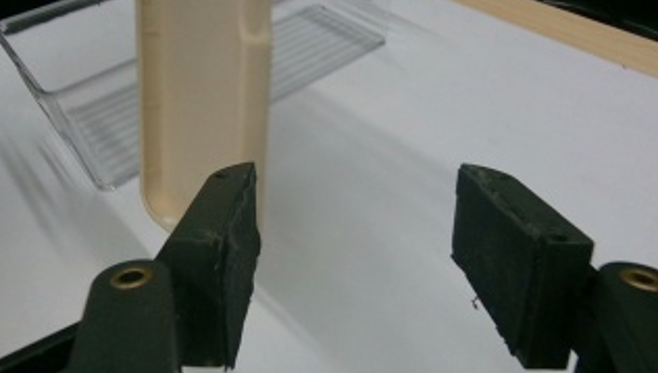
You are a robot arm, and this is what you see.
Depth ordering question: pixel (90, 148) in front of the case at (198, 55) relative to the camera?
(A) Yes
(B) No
(B)
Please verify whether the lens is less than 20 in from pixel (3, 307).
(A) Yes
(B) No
(A)
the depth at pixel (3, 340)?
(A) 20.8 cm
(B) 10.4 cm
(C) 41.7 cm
(A)
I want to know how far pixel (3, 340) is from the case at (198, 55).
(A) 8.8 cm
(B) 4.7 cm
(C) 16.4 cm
(C)
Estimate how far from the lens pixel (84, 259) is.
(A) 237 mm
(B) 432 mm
(A)
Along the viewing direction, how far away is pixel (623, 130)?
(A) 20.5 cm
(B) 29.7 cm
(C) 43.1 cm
(B)
